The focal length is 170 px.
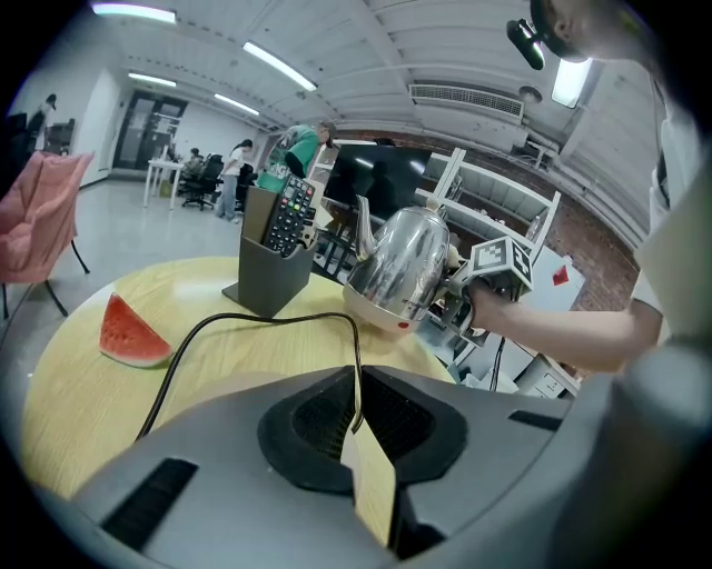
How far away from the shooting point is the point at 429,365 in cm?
30.5

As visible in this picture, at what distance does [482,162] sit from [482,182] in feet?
2.288

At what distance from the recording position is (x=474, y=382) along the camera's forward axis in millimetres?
1106

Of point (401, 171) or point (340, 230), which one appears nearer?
point (401, 171)

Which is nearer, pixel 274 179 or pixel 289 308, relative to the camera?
pixel 289 308

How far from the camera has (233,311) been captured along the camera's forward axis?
0.663 ft

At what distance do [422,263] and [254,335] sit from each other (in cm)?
25.1

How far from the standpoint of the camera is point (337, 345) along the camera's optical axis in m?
0.250

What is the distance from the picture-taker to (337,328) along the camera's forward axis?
0.286m

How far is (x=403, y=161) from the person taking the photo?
1.289 meters

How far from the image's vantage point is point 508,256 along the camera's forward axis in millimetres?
182

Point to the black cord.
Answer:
(278, 318)

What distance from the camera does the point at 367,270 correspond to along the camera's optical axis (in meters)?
0.258

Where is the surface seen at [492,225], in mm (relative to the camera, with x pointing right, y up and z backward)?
(1147, 493, -1148)

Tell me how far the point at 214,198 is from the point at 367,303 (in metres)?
4.433

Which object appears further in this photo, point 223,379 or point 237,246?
point 237,246

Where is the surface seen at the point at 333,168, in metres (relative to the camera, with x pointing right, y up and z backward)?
(-0.291, 1.446, -1.857)

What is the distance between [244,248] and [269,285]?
58mm
